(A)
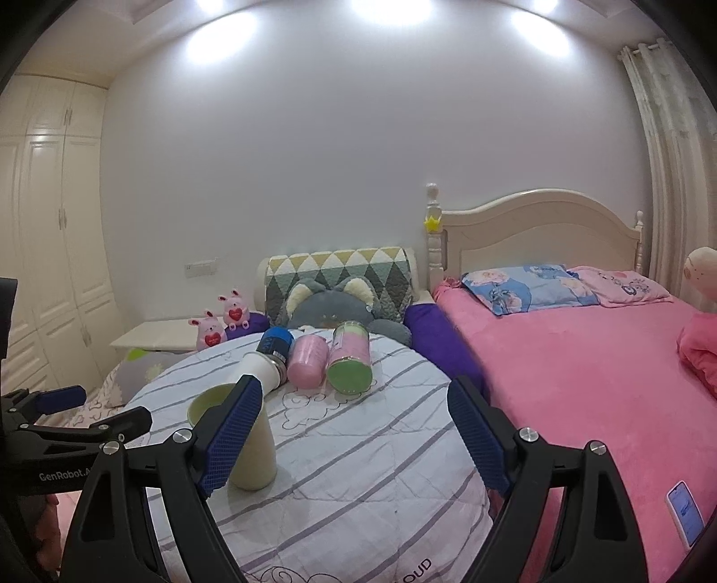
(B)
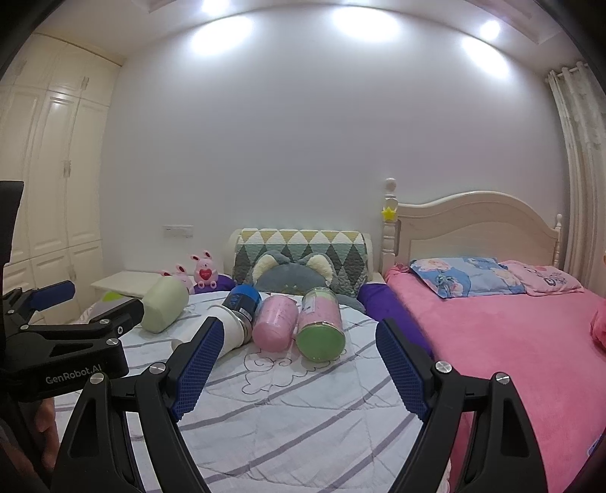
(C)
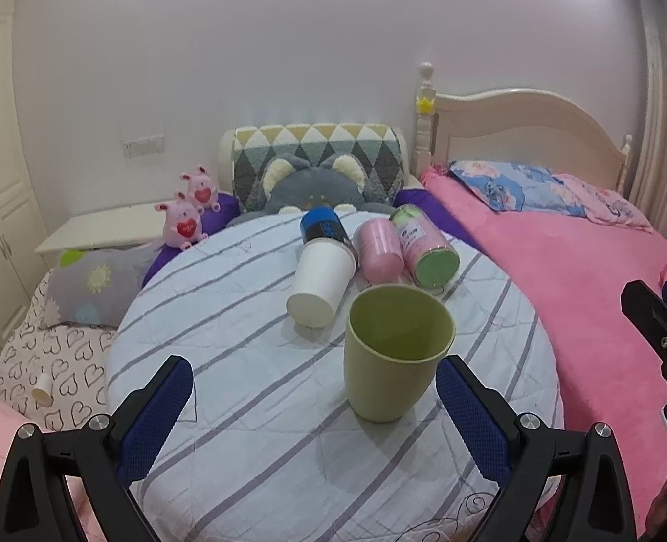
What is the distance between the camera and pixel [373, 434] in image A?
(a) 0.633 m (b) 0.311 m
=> (b)
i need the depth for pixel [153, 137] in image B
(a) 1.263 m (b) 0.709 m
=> (a)
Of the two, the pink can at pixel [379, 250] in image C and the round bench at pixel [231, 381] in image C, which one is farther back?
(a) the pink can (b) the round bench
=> (a)
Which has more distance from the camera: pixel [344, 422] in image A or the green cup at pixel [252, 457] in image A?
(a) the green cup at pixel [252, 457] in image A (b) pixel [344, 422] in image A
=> (b)
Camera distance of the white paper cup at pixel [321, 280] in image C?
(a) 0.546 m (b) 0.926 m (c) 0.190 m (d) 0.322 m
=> (d)
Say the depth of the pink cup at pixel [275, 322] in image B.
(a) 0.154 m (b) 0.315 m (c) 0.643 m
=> (b)
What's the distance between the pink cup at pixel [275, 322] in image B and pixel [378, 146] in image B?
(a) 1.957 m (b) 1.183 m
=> (b)
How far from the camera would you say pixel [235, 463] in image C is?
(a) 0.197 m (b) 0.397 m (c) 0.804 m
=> (a)
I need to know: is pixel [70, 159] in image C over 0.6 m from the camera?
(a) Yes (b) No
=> (a)
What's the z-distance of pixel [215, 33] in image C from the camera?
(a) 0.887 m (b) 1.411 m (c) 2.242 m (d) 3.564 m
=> (a)
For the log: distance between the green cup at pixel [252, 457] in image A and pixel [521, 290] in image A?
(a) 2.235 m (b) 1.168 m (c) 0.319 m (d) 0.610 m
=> (b)
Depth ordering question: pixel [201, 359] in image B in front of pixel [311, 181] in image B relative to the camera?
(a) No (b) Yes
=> (b)
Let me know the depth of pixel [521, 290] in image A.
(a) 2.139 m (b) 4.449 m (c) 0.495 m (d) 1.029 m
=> (d)
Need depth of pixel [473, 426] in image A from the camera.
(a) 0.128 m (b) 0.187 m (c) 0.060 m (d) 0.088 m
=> (d)
